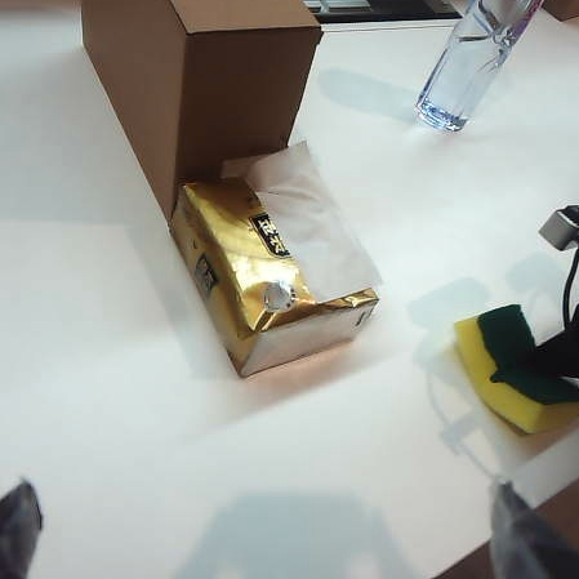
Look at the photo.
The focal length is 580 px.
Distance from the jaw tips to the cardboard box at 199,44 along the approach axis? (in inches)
About 11.7in.
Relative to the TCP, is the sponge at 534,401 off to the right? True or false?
true
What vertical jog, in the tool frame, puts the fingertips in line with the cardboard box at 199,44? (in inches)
It's 1.2in up.
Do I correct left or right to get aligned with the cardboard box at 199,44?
For the cardboard box at 199,44, it's left.
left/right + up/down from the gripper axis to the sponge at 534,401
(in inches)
The sideways and vertical offset from the gripper's axis to the sponge at 534,401 is 6.5in right and 8.5in down.
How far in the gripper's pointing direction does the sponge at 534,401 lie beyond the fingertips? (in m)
About 0.269m along the axis.
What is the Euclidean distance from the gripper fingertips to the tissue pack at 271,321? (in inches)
Looks like 11.0in.
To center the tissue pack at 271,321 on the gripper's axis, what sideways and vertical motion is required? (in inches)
It's 1.0in left and 5.1in down in the gripper's frame.
